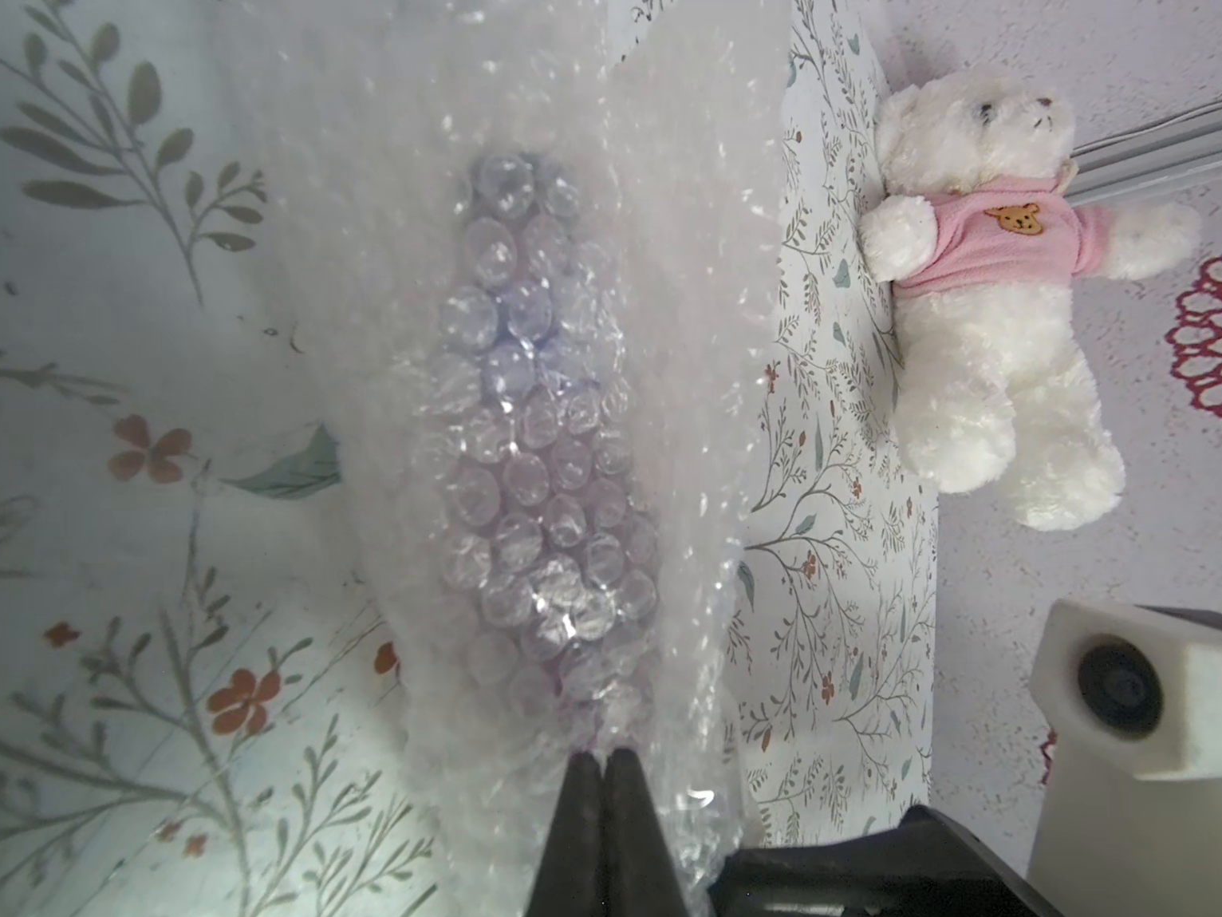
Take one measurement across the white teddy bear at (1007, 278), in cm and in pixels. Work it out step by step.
Real span ≈ 26.2 cm
Edges: (944, 491), (1061, 101)
Apparent span = √((1061 − 944)² + (491 − 101)²) = 407 px
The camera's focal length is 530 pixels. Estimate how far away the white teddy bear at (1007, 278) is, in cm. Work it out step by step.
Distance from the camera = focal length × real span / apparent span = 530 × 26.2 / 407 = 34.1 cm
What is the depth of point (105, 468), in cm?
9.3
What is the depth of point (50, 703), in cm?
8.7
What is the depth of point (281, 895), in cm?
11.1
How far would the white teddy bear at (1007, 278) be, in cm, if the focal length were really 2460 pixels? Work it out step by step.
Distance from the camera = focal length × real span / apparent span = 2460 × 26.2 / 407 = 158.4 cm
